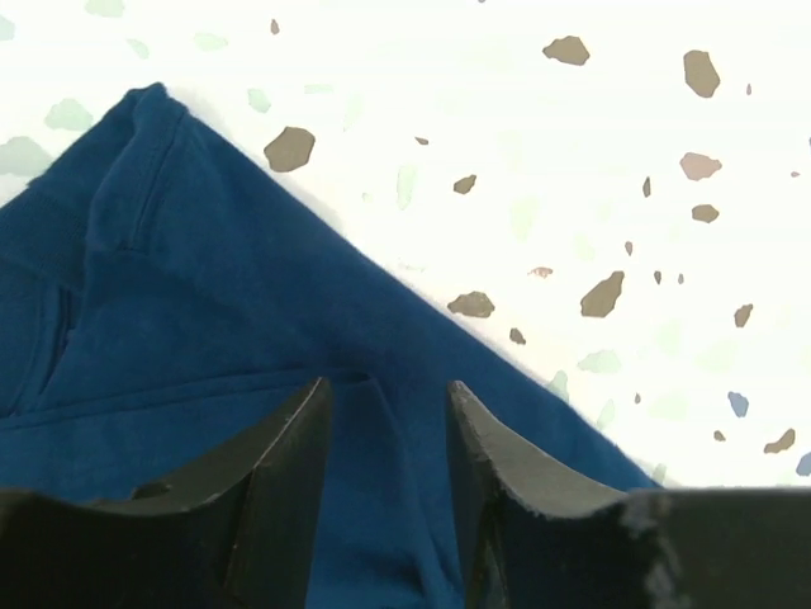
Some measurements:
<question>Along the viewing direction, how far away is the navy cloth at x=175, y=294? (Unit: cm) Just the number.</question>
<answer>16.5</answer>
<question>What lateral correction lines the TCP up with the navy cloth at x=175, y=294? (Unit: cm)</question>
<answer>left by 7.2</answer>
